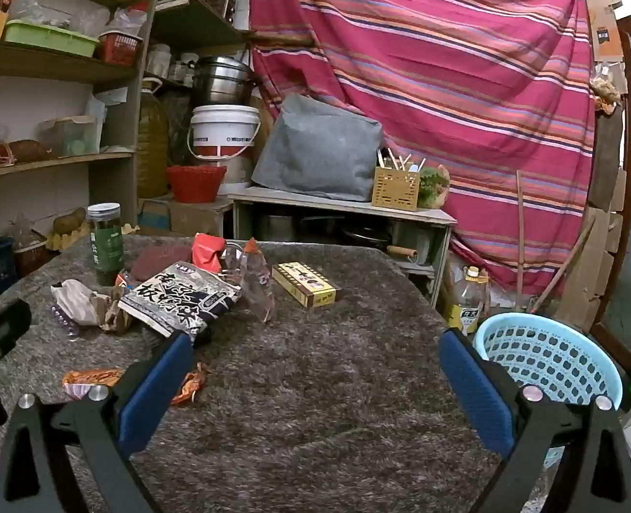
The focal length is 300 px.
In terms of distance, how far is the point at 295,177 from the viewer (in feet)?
3.560

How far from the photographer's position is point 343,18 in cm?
102.5

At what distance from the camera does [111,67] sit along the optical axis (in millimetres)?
618

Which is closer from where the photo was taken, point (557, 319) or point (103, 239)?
point (103, 239)

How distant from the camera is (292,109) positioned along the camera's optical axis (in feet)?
3.315

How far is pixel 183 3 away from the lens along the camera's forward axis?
2.188ft

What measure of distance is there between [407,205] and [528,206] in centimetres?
83.3

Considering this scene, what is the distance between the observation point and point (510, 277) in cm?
131.2

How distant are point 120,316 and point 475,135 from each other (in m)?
1.431

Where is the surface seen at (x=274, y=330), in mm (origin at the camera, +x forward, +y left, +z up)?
(356, 49, -91)

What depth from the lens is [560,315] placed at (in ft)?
4.291

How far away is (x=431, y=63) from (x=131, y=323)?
1397 millimetres

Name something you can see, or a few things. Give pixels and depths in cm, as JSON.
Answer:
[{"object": "orange wrapper", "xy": [92, 378], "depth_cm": 20.9}, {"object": "oil bottle", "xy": [469, 300], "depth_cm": 114.6}, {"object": "light blue basket", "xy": [551, 361], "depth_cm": 36.1}]

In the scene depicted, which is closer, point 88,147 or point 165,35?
point 88,147

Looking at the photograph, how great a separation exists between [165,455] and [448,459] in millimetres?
218

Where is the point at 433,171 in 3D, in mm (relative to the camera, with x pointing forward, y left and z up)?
(1058, -455, 324)

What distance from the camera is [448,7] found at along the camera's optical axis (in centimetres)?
91.8

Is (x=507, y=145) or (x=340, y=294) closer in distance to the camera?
(x=340, y=294)
